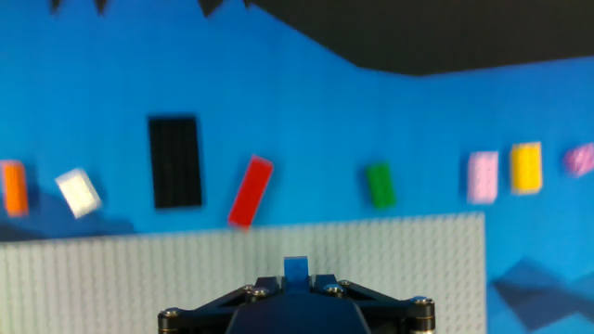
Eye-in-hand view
Does the pink block at 484,162 appear to the left or to the right of the red block at 258,173 in the frame?
Answer: right
Which way across the photo must the pink block at 484,162 be dragged so that it reaches the white block at 77,189? Answer right or left.
Answer: left
From this view, does the yellow block at 526,156 appear narrower than 9.7 mm? Yes or no?
Answer: no
In the frame, is the white block at 77,189 to the right or to the left of the yellow block at 526,156?
Answer: left
Is the 30 mm finger gap too small to fit the red block at 258,173? Yes or no?
Answer: no
